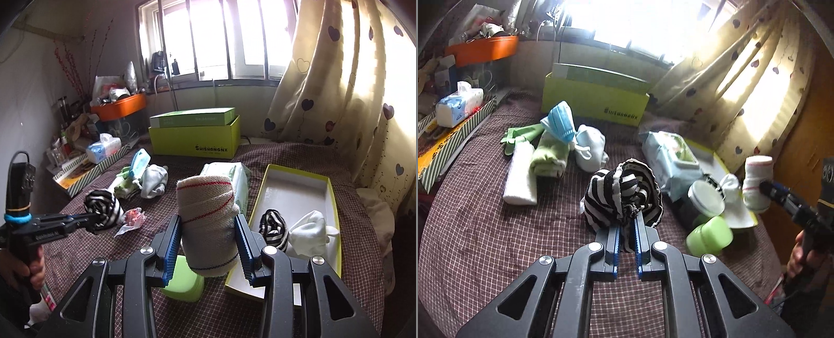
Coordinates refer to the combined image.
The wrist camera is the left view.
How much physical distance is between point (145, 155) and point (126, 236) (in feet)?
0.68

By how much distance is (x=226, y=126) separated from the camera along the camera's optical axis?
0.42 m

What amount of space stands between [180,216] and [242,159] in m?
0.34

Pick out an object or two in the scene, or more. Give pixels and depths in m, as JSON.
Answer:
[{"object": "pale green plastic container", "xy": [183, 281], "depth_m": 0.147}, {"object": "white sock ball", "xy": [311, 234], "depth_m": 0.187}]

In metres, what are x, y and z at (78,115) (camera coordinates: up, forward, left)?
(0.362, 0.779, 0.839)

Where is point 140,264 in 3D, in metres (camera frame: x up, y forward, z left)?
(-0.045, 0.064, 0.032)

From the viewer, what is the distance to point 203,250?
0.10 metres

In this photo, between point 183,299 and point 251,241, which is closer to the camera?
point 251,241

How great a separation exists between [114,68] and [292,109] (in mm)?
855

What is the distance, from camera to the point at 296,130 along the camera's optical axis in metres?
0.51

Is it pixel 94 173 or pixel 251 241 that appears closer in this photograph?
pixel 251 241

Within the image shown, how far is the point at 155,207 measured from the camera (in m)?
0.33

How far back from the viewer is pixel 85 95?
729 millimetres

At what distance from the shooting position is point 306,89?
39.8 cm

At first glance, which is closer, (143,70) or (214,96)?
(214,96)

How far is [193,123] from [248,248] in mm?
405

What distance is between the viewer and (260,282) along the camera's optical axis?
0.06 metres

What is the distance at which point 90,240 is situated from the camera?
25.8 centimetres
